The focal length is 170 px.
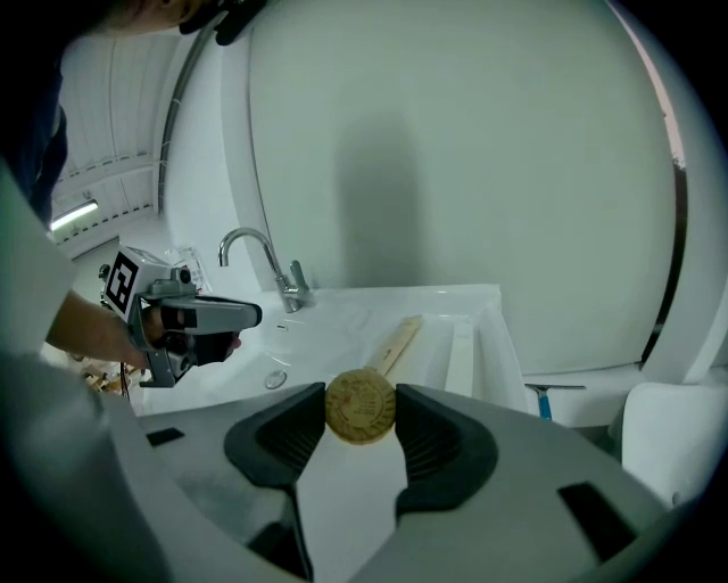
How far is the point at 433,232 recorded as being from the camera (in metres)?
0.413

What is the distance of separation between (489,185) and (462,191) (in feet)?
0.220

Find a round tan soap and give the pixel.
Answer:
(360,409)

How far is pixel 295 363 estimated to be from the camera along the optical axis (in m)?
0.450

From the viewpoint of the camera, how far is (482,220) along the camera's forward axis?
34.7 cm

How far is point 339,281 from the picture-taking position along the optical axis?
61.6 centimetres

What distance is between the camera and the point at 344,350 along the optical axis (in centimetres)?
36.0

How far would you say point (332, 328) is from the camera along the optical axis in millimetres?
383

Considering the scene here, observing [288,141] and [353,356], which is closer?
[353,356]

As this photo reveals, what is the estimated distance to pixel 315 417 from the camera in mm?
86

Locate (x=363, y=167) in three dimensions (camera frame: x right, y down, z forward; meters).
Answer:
(-0.005, -0.347, 0.416)

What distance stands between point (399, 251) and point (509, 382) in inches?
15.76

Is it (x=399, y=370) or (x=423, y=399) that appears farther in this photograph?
(x=399, y=370)

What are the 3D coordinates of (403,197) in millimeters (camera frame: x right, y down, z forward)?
(99, -249, 410)

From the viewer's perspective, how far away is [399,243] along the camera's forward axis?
1.528ft

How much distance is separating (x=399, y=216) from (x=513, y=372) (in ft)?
1.370

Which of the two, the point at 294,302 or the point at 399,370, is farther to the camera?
the point at 294,302

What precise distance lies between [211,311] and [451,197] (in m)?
0.490
